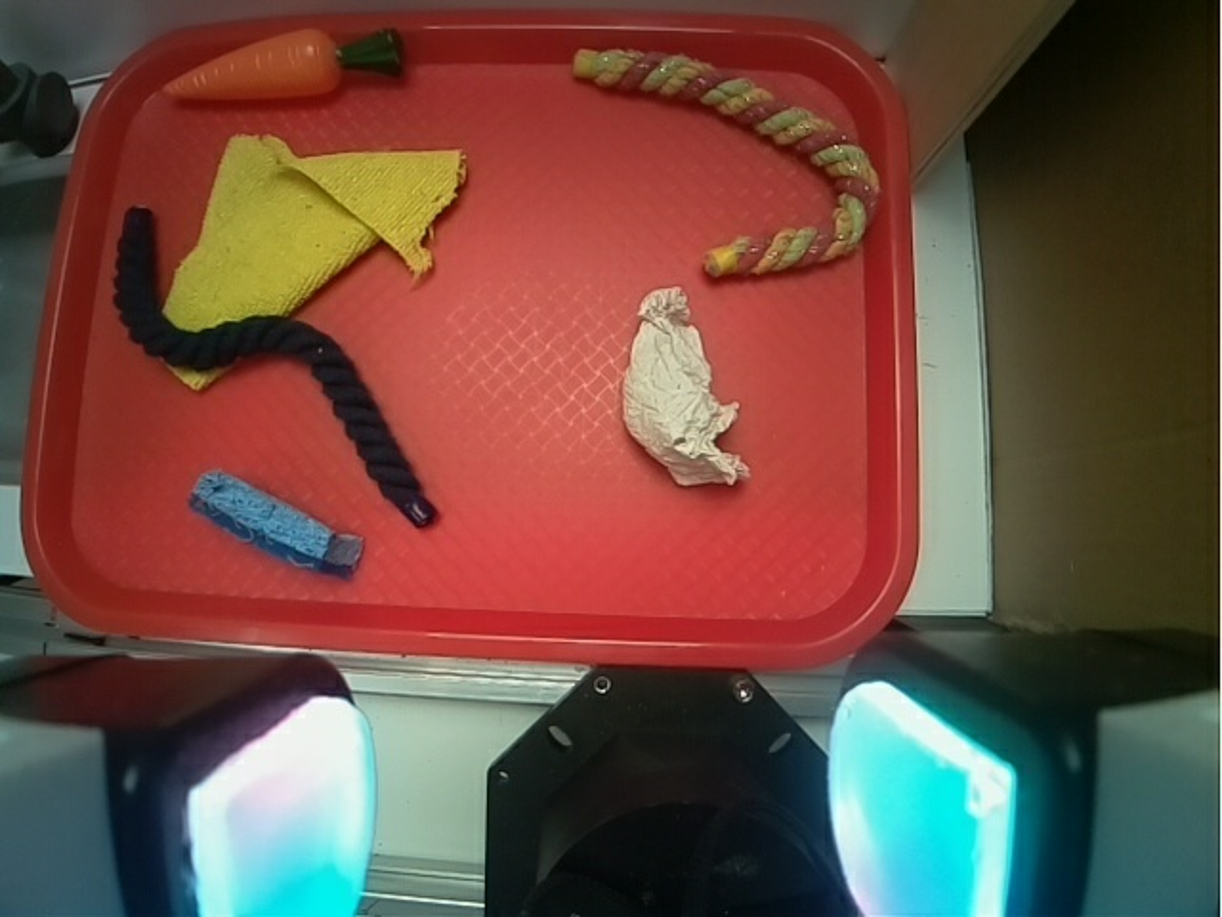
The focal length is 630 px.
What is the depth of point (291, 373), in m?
0.286
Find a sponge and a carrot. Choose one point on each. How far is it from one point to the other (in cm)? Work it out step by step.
Sponge: at (273, 522), depth ≈ 25.6 cm
Carrot: at (270, 63), depth ≈ 28.4 cm
Difference in the image plane ≈ 21.6 cm
Depth difference = 28.4 - 25.6 = 2.8 cm
Distance = sqrt(difference in the image plane^2 + depth difference^2) = sqrt(21.6^2 + 2.8^2) = 21.8 cm
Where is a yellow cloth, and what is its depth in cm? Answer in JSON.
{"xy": [289, 230], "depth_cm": 28.3}
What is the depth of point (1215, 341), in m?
0.162
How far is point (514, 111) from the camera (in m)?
0.294
